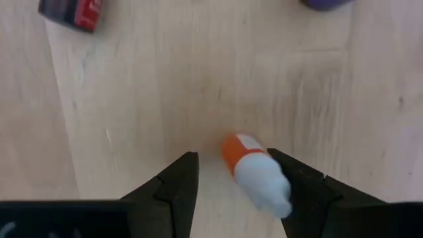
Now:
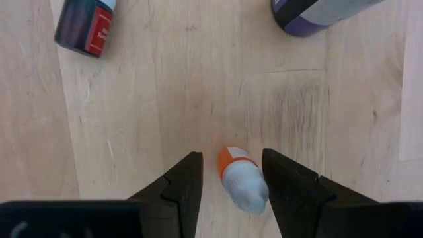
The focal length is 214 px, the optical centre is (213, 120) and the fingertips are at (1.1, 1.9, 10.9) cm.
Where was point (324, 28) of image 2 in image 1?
[350, 1]
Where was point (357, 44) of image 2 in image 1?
[388, 19]
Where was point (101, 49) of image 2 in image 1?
[94, 23]
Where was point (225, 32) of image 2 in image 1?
[236, 6]
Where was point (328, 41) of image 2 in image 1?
[355, 15]
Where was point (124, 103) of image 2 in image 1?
[122, 86]
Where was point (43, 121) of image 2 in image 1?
[34, 105]
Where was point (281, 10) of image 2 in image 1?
out of view
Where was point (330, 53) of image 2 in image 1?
[355, 29]
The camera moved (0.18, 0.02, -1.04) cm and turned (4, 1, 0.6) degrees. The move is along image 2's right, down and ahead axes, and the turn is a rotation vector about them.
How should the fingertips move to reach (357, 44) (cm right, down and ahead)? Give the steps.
In image 1: (388, 19)
Lens distortion: small
With the camera's turn undone = (388, 19) rotated by (-4, -1, -0.6) degrees = (376, 36)
Disparity in x = 376 − 357 = 19 px
Pixels from centre = 376 − 213 = 163 px
Depth = (focal length × move right − pixels from centre × move ahead) / disparity = (214 × 0.18 − 163 × (-1.04)) / 19 = (38.52 − (-169.52)) / 19 = 208.04 / 19 = 10.9 cm
Right of the camera = (x − centre x) × depth / focal length = (357 − 213) × 10.9 / 214 = 7.3 cm
Down from the camera = (y − centre y) × depth / focal length = (44 − 120) × 10.9 / 214 = -3.9 cm
From the fingertips = (right, down, depth) − fingertips = (7.3, -3.9, 10.9) − (1.1, 1.9, 10.9) = (6.2, -5.8, 0.0) cm
Would the fingertips close on that exact spot? no
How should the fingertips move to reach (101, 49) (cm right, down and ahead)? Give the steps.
In image 1: (94, 23)
Lens distortion: small
With the camera's turn undone = (94, 23) rotated by (-4, -1, -0.6) degrees = (92, 41)
Disparity in x = 92 − 101 = -9 px, too small to triangulate
Depth by eye ≈ 9.7 cm
Right of the camera = (x − centre x) × depth / focal length = (101 − 213) × 9.7 / 214 = -5.1 cm
Down from the camera = (y − centre y) × depth / focal length = (49 − 120) × 9.7 / 214 = -3.2 cm
From the fingertips = (right, down, depth) − fingertips = (-5.1, -3.2, 9.7) − (1.1, 1.9, 10.9) = (-6.2, -5.1, -1.2) cm
Would the fingertips close on that exact spot? no
